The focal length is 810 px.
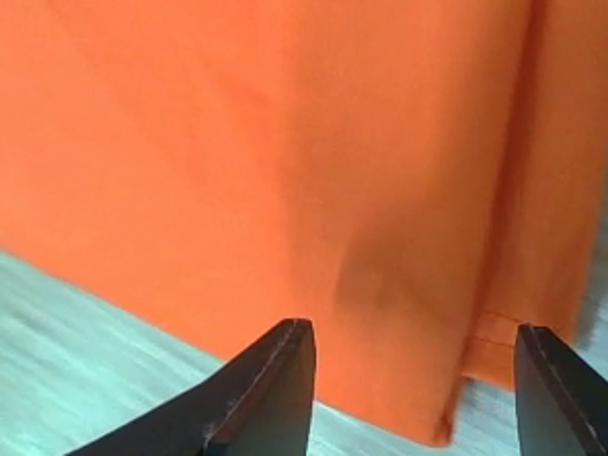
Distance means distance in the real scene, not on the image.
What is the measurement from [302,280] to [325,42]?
1.97 inches

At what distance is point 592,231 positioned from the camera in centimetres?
14.7

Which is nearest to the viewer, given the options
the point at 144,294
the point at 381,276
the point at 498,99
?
the point at 498,99

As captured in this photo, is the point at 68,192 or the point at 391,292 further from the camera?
the point at 68,192

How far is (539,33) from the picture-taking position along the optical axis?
0.138m

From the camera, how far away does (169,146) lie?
179mm

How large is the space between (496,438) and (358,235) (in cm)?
6.0

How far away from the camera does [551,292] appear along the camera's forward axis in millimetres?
154

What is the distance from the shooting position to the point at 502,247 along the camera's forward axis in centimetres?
15.4

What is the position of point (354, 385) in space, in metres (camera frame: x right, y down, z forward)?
(0.011, 0.034, 0.176)

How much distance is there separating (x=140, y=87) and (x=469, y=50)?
0.243ft

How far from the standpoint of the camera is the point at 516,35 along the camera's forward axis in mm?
137

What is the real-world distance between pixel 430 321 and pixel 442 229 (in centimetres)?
2.1

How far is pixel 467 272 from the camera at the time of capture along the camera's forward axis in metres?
0.155

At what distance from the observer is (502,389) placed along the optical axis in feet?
0.576

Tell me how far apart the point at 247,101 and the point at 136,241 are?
46 millimetres

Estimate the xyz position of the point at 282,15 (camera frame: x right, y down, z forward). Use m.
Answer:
(-0.004, -0.041, 0.157)

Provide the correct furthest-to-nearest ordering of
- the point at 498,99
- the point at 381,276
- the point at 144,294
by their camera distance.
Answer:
the point at 144,294, the point at 381,276, the point at 498,99

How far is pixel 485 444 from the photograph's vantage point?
0.601 feet

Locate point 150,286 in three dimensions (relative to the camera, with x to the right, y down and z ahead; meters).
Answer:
(-0.035, 0.014, 0.193)

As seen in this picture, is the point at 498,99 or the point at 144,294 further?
the point at 144,294

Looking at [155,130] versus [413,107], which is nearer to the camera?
[413,107]

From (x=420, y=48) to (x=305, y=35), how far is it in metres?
0.024
